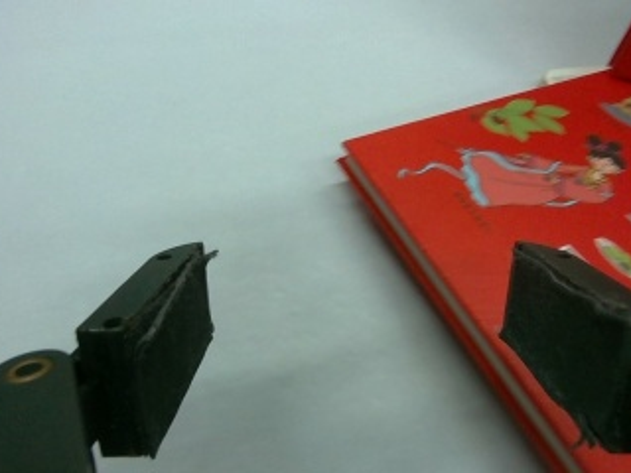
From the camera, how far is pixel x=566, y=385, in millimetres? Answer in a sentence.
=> In this image, the depth of pixel x=566, y=385 is roughly 72mm.
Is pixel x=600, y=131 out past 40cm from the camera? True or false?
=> false
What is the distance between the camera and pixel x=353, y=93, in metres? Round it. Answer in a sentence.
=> The camera sees pixel x=353, y=93 at a depth of 0.21m.
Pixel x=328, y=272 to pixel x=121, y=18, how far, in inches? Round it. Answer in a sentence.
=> The actual distance between pixel x=328, y=272 and pixel x=121, y=18 is close to 8in.
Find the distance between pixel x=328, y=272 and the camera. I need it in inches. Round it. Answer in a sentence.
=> The range from the camera to pixel x=328, y=272 is 6in.
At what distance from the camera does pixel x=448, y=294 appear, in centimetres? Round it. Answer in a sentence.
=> The range from the camera to pixel x=448, y=294 is 13cm.
